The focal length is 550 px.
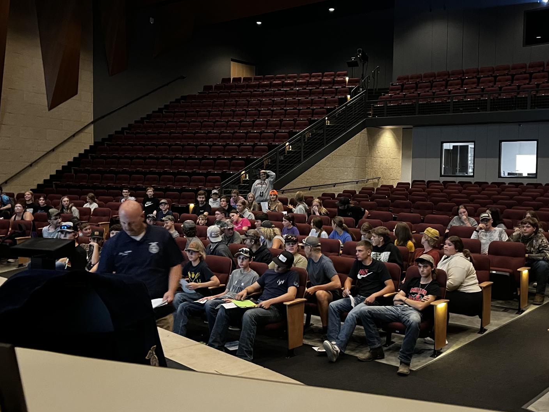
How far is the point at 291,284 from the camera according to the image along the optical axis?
5404mm

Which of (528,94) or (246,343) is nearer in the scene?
(246,343)

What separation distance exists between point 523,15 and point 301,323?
55.3 feet

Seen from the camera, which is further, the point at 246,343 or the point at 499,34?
the point at 499,34

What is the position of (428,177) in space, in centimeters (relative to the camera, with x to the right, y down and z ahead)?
(491, -92, 1729)

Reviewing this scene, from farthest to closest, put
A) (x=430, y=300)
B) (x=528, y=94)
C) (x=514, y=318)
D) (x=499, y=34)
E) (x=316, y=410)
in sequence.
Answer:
1. (x=499, y=34)
2. (x=528, y=94)
3. (x=514, y=318)
4. (x=430, y=300)
5. (x=316, y=410)

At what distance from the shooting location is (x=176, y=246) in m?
3.90

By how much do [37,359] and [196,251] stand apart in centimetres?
414

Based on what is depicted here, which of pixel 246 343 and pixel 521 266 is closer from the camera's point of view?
pixel 246 343

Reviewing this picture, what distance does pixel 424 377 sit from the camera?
14.8ft

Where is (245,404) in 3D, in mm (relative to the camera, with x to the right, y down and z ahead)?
(-74, 515, 1460)

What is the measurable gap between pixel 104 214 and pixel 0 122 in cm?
679

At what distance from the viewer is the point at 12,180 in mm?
16553

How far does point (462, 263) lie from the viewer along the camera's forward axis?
18.5 ft

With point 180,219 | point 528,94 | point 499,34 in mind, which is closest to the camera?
point 180,219

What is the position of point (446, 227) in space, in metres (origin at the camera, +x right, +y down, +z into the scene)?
(3.03, 0.37, 9.52)

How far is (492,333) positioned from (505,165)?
1162 cm

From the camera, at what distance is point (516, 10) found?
59.3 ft

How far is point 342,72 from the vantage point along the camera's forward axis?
20.3 meters

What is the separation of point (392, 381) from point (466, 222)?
4883 mm

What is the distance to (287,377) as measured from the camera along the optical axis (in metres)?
4.38

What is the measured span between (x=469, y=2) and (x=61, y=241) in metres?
19.8

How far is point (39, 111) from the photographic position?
17.1 meters
